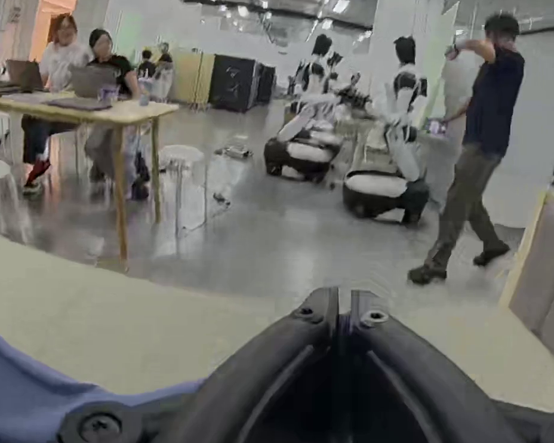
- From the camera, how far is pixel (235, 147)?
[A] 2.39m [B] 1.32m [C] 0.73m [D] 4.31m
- D
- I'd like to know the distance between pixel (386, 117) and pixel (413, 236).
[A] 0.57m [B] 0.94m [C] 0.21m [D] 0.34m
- B
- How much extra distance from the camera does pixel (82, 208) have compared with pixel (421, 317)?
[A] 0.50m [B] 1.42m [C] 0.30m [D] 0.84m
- B
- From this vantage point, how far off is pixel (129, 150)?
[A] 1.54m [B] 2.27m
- B
